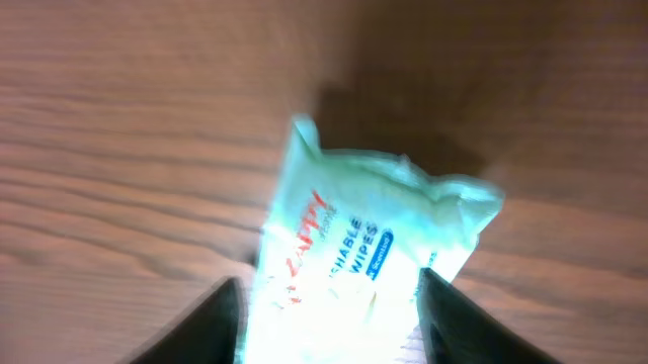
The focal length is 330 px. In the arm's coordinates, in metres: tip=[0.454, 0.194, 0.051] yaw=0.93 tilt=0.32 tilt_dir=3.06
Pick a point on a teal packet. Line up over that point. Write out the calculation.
Teal packet: pixel (370, 221)
Where the gripper would land: (330, 271)
Offset right in the picture ~ 0.013 m
Offset up in the picture ~ 0.018 m
Picture right, in the arm's axes = (cos(yaw), sin(yaw)) = (cos(0.93), sin(0.93)) = (0.598, 0.802)
Picture up, in the arm's axes = (-sin(yaw), cos(yaw)) = (-0.802, 0.598)
Move = offset right * picture right + offset up * picture up = 0.013 * (0.598, 0.802) + 0.018 * (-0.802, 0.598) = (-0.007, 0.021) m
Goal = tip + move = (0.454, 0.194) + (-0.007, 0.021) = (0.447, 0.215) m
Distance to move = sqrt((-0.007)**2 + 0.021**2) = 0.022 m
Already lined up (within 0.02 m)? 0.022 >= 0.02, so no
